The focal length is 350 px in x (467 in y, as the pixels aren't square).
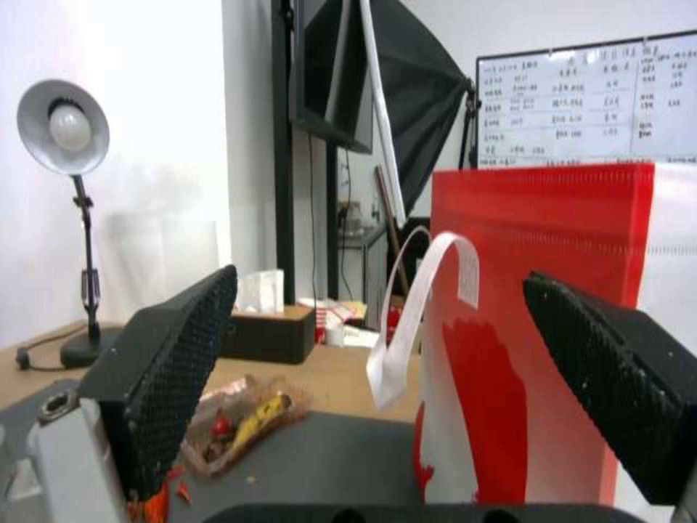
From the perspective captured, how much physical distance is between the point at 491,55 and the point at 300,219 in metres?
1.95

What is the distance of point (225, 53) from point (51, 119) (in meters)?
0.37

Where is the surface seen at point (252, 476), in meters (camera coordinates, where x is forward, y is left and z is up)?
(0.461, 0.129, -0.212)

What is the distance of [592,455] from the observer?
138 mm

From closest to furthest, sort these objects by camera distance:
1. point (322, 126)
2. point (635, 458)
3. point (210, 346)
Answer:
point (635, 458), point (210, 346), point (322, 126)

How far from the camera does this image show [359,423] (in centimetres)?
56.3

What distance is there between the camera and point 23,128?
586mm

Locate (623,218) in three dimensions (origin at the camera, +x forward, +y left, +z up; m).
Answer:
(0.125, -0.098, 0.012)

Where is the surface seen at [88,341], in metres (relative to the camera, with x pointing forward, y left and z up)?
(0.791, 0.594, -0.136)

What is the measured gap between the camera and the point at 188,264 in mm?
848

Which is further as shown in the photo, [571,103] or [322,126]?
[571,103]

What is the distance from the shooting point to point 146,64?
863 mm

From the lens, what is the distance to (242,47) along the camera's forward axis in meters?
0.89

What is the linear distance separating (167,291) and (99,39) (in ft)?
1.68

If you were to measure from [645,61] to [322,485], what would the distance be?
2610 millimetres

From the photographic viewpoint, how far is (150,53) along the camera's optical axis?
0.86 m

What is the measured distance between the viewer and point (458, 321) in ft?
0.79

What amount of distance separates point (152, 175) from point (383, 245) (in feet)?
6.56

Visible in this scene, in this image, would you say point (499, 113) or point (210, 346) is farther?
point (499, 113)

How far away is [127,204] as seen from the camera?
3.033 feet

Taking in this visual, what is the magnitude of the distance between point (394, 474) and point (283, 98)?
742mm

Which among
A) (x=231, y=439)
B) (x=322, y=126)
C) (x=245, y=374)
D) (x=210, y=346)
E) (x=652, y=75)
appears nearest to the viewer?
(x=210, y=346)
